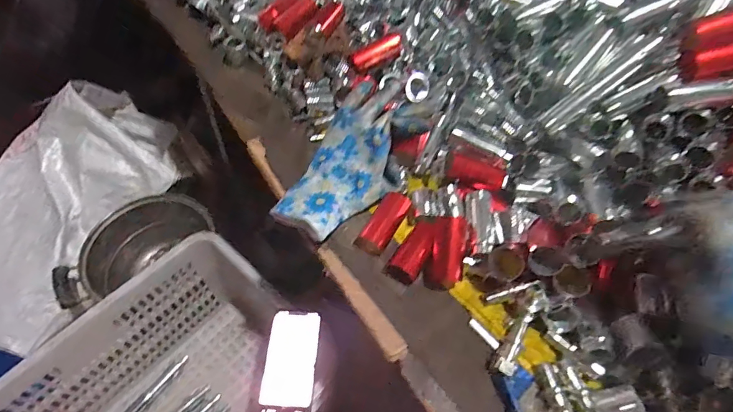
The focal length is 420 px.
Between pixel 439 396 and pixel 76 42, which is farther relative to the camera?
pixel 76 42

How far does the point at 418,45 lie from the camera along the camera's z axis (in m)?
0.530

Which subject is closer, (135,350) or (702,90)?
(702,90)

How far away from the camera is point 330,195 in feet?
1.421

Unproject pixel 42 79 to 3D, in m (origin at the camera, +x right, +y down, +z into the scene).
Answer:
(-0.819, -0.319, 1.063)

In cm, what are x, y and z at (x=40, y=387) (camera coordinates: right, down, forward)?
(-52.7, 29.3, 67.9)

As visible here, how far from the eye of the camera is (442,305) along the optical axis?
401mm

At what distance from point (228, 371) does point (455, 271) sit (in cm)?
69.6

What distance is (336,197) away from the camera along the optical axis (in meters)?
0.435

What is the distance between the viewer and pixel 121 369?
80.8 cm

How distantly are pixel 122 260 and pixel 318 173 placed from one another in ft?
2.549

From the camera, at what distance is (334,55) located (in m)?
0.534

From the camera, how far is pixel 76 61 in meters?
1.109

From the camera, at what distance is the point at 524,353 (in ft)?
1.236

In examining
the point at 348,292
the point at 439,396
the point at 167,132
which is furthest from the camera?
the point at 167,132

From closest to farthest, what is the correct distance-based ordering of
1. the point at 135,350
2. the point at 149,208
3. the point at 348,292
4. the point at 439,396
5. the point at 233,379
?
the point at 439,396 → the point at 348,292 → the point at 135,350 → the point at 233,379 → the point at 149,208

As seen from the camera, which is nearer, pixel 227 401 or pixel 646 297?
pixel 646 297

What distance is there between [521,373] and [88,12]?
1248 mm

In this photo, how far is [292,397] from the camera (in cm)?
60.6

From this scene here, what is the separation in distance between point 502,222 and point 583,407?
0.168 m

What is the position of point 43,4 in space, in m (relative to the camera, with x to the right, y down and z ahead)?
(-0.731, -0.457, 0.950)

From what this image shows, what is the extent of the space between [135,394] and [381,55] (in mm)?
832

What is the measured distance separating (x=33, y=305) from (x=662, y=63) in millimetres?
1174
